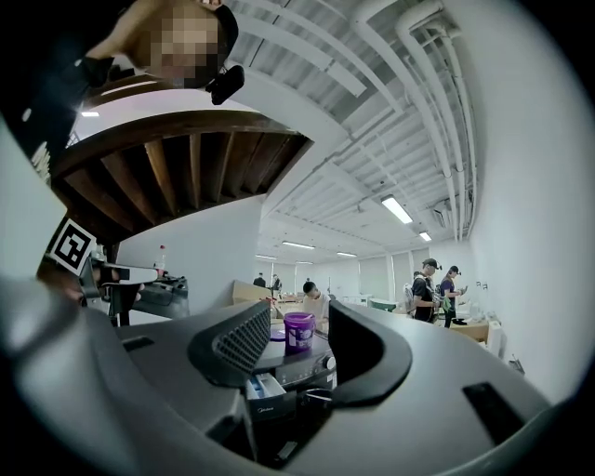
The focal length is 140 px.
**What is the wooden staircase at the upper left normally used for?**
Moving between floors

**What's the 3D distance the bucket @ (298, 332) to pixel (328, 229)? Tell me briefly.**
Straight line: 330 cm.

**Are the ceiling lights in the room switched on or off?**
Switched on

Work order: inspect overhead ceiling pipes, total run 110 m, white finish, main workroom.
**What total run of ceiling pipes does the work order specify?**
The work order specifies a total run of 110 m.

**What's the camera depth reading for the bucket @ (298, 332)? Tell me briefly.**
It's roughly 58 cm from the lens.

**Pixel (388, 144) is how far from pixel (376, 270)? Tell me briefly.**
It's about 470 cm.

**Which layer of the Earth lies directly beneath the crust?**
The mantle lies directly beneath the Earth's crust.

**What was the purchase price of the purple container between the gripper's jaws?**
The price of the purple container cannot be determined from the photo.

